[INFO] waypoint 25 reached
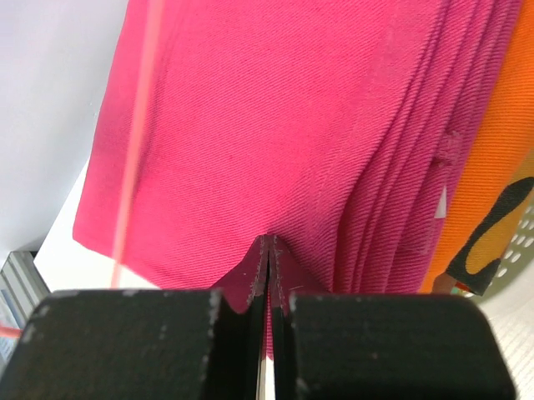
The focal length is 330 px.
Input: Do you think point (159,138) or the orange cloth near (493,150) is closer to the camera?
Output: The orange cloth near (493,150).
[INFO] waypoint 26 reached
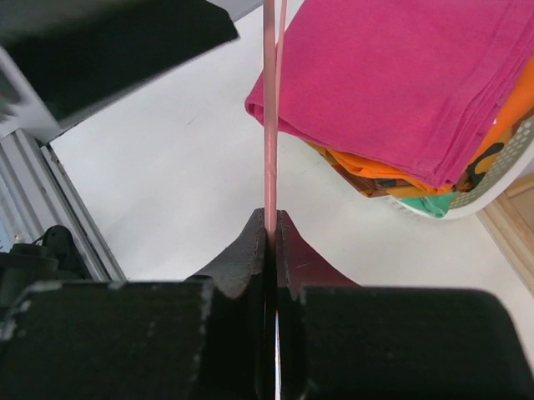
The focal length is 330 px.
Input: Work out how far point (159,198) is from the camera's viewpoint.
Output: ~52.3 centimetres.
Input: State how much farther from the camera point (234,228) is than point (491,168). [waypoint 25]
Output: ~3.9 centimetres.
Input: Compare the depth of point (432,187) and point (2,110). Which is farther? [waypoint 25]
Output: Point (2,110).
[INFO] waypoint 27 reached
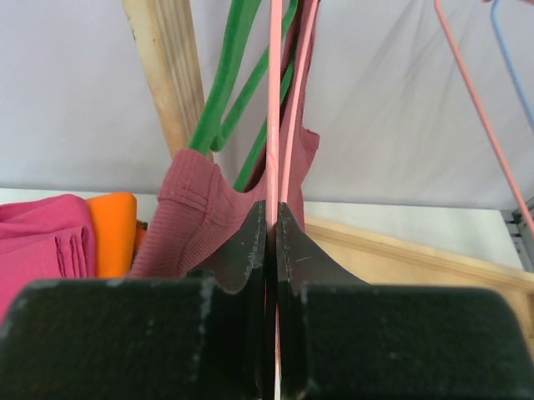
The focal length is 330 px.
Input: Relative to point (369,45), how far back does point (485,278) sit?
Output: ~18.9 centimetres.
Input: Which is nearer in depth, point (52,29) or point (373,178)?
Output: Point (52,29).
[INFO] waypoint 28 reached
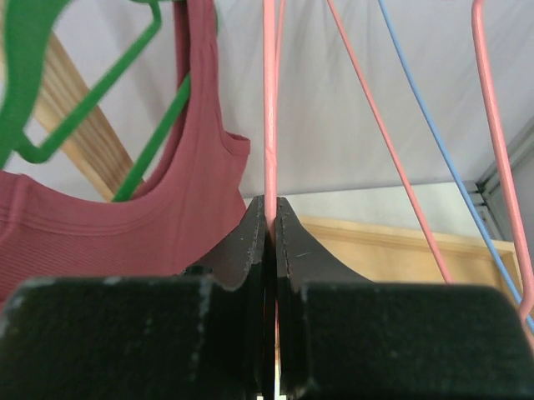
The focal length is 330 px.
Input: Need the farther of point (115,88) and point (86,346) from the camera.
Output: Point (115,88).
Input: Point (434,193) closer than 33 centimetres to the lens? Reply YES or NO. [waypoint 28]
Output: NO.
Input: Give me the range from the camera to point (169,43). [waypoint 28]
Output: ~38.1 centimetres.
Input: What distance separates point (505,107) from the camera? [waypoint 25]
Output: ~13.0 centimetres.
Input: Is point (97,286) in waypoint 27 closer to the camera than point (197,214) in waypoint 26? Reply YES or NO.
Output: YES.
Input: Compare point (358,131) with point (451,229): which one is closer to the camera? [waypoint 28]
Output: Point (358,131).
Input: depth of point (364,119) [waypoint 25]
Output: ~13.6 centimetres.
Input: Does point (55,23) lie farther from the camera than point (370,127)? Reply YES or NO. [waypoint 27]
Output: NO.
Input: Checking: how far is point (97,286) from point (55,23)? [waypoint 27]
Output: ~43.4 centimetres.
